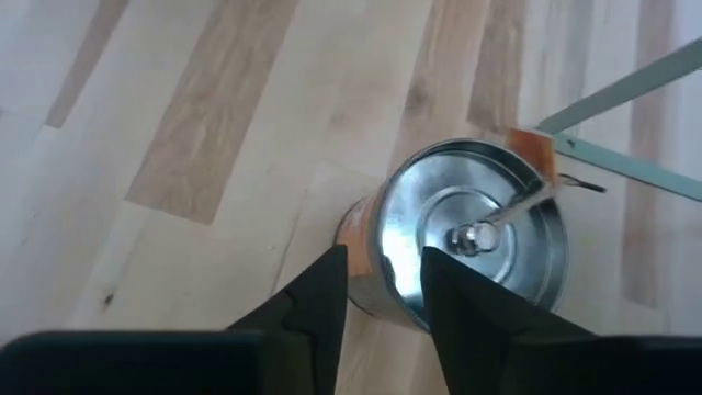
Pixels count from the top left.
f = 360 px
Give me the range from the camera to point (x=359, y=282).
Close to 15.3 centimetres.

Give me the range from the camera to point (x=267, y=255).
Close to 19.5 centimetres.

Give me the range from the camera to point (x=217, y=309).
Close to 18.4 centimetres.

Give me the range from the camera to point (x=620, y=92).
Close to 18.5 centimetres.

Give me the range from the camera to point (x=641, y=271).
Close to 24.5 centimetres.

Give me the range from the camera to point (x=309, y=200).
Close to 20.6 centimetres.

